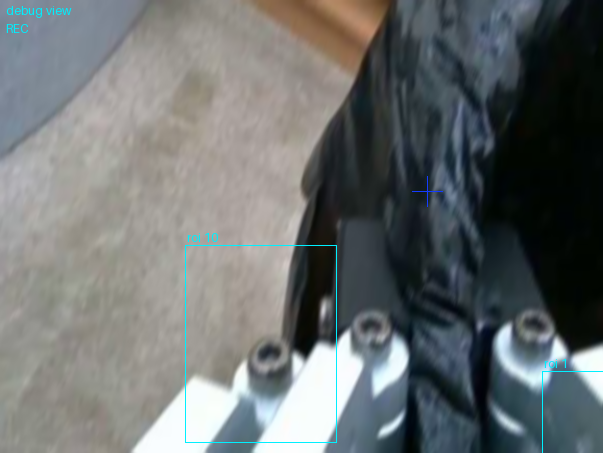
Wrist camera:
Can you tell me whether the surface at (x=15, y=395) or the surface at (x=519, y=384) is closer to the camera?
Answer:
The surface at (x=519, y=384).
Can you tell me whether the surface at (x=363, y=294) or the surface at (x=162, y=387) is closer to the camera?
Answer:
The surface at (x=363, y=294).
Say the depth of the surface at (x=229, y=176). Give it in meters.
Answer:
Approx. 0.640 m.
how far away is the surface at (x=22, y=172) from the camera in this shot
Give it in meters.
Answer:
Approx. 0.531 m.
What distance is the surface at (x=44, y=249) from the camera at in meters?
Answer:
Approx. 0.499 m.
